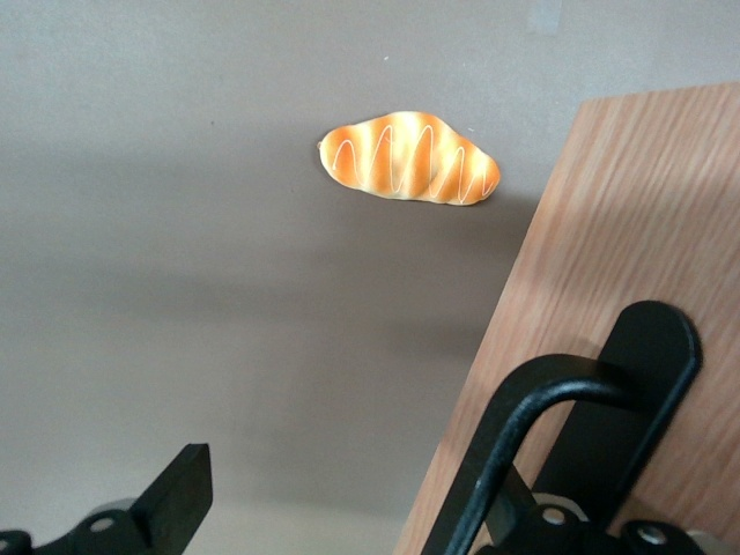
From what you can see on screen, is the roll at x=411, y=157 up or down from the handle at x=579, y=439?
Up
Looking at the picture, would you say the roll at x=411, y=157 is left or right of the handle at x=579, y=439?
Left
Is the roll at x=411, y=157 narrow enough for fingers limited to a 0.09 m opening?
Yep
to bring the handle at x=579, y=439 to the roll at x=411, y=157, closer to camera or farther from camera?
Farther
